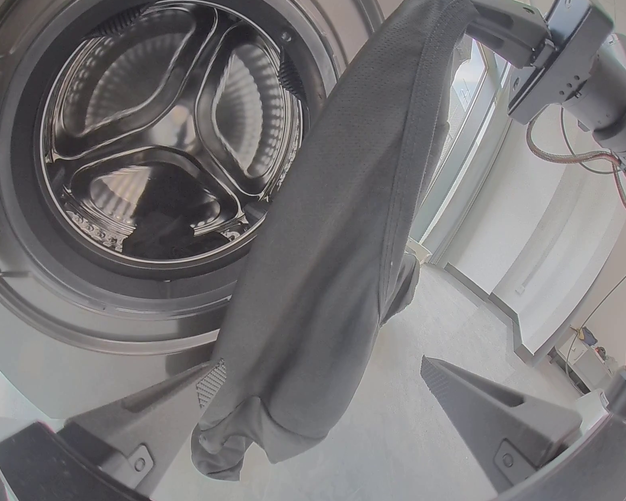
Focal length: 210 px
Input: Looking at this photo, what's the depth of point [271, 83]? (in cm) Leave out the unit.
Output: 37.1
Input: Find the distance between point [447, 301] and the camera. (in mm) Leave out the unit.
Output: 1346
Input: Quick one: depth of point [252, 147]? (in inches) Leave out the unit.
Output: 17.5
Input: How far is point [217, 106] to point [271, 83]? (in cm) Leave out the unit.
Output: 12.8
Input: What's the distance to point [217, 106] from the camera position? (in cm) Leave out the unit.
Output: 33.5
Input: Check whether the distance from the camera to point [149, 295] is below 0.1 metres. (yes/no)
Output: No.
